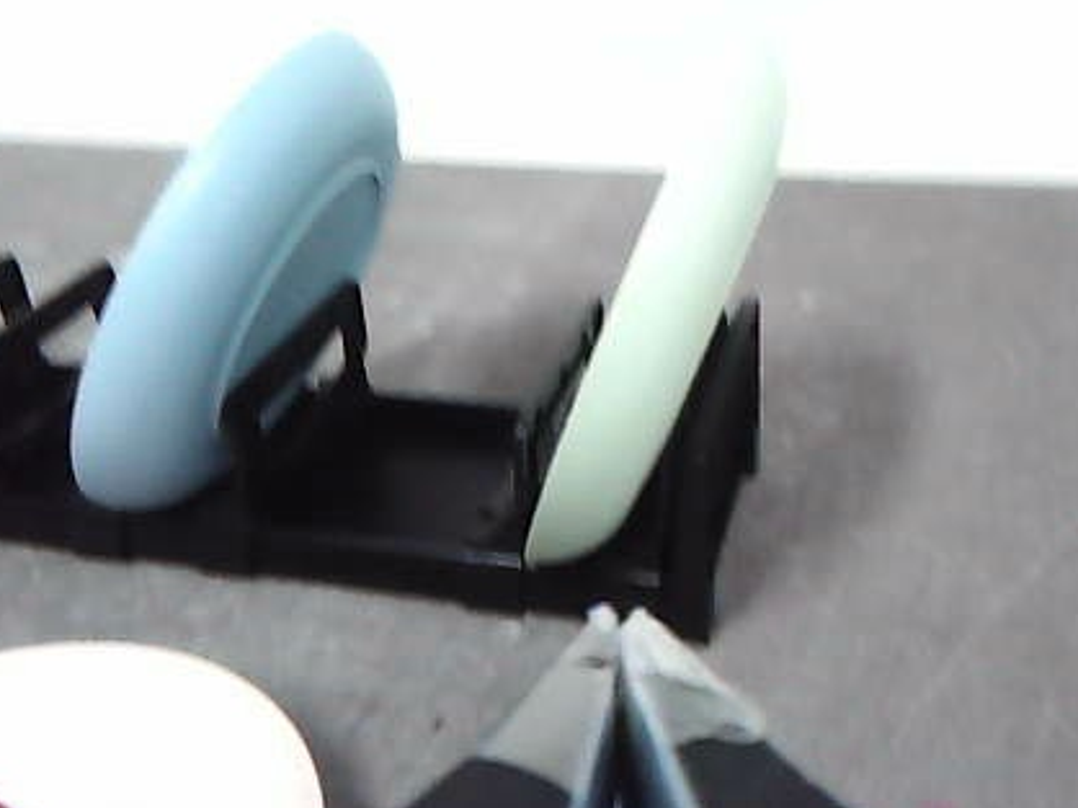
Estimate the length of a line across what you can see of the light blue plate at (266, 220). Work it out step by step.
True size ≈ 18.2 cm
Edges: (81, 489), (378, 66)
Apparent size = sqrt((378 - 81)^2 + (489 - 66)^2) = 517 px
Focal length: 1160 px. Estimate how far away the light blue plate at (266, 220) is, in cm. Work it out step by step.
Distance from the camera = focal length * true size / apparent size = 1160 * 18.2 / 517 = 40.8 cm
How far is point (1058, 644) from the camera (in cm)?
39.9
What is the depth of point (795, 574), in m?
0.438
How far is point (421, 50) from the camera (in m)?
0.828
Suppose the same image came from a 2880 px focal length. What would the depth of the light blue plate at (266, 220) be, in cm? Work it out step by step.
Distance from the camera = focal length * true size / apparent size = 2880 * 18.2 / 517 = 101.4 cm
